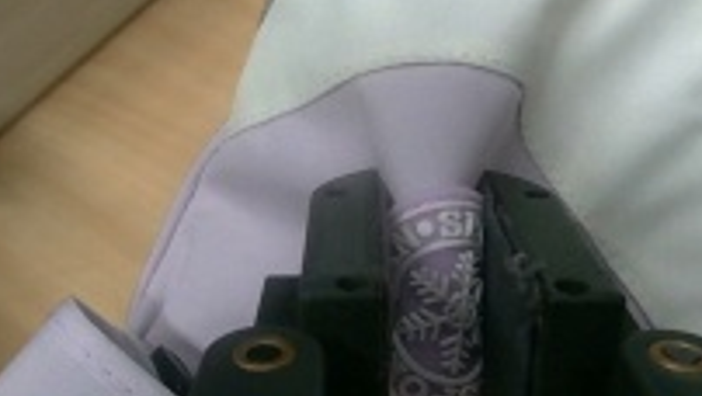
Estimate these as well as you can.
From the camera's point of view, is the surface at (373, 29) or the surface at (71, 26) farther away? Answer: the surface at (71, 26)
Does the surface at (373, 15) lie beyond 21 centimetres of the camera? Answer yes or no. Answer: no
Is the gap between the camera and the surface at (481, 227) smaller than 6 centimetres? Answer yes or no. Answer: no
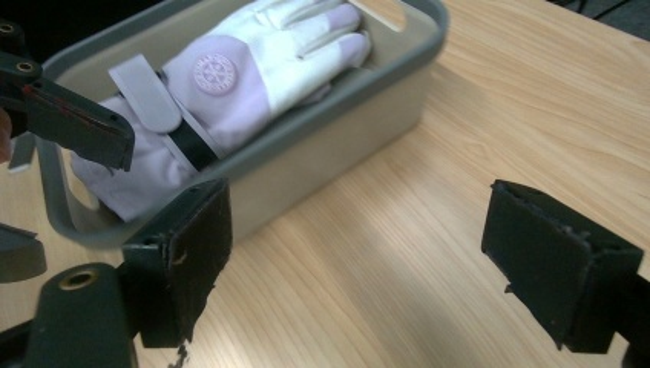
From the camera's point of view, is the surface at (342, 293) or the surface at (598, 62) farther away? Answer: the surface at (598, 62)
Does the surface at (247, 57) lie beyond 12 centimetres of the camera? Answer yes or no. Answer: yes
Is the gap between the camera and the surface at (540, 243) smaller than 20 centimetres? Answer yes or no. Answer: yes
